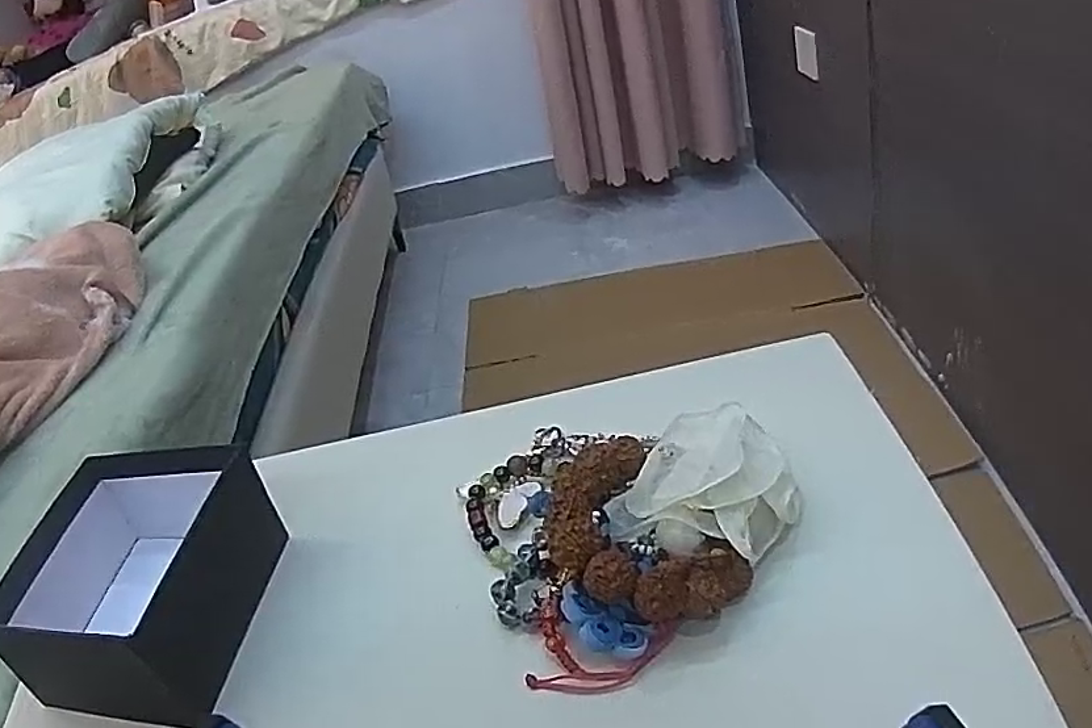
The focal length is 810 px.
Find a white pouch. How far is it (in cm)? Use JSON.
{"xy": [715, 475], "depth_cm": 30.4}
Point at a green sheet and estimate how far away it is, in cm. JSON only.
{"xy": [167, 380], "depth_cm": 58.9}
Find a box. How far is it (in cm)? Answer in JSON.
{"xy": [95, 581], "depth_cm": 36.4}
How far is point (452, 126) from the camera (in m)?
1.72
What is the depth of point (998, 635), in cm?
26.4
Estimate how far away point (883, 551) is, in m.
0.31
